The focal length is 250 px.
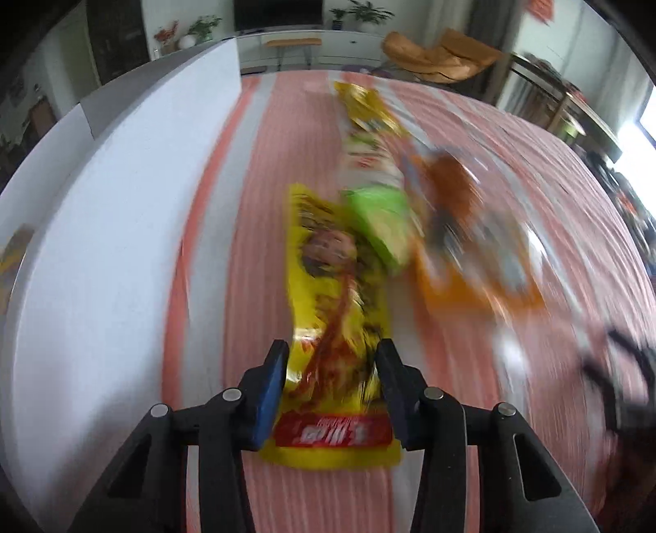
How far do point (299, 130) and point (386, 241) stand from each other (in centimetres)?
18.2

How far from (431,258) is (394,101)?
29.3 centimetres

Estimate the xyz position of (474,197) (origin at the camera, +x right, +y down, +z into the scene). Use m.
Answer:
(0.108, -0.065, 0.163)

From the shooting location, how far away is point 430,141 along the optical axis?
23.8cm

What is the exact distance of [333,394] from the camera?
0.101 m

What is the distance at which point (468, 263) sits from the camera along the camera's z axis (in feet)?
0.441

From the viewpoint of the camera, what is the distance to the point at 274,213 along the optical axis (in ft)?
0.568

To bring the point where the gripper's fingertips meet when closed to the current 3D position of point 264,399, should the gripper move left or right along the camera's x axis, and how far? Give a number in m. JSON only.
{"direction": "left", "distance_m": 0.023}

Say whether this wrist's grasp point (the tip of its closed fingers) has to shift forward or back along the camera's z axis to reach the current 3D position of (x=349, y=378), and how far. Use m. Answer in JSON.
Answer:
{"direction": "back", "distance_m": 0.027}

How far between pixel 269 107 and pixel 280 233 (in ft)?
0.709

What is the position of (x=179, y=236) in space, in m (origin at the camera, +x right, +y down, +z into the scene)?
(-0.107, -0.033, 0.153)

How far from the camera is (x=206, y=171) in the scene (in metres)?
0.194

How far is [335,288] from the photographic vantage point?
0.399ft

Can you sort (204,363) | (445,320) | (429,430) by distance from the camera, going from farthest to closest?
1. (445,320)
2. (204,363)
3. (429,430)

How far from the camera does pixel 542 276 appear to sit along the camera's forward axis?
16.4 centimetres

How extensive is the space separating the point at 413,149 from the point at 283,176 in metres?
0.137

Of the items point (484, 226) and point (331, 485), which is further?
point (484, 226)

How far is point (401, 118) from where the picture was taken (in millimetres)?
261

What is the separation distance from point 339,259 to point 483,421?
3.89 inches

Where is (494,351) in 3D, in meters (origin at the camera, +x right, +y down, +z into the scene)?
(0.104, 0.044, 0.134)

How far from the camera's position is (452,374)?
0.128 meters

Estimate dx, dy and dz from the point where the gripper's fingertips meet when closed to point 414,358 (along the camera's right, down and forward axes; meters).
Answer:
(0.046, 0.007, 0.001)

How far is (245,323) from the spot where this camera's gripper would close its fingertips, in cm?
5.0

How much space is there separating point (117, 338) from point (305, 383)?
88 millimetres

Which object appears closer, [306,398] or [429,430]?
[429,430]

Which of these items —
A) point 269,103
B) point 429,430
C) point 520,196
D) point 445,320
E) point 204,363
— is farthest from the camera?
point 269,103
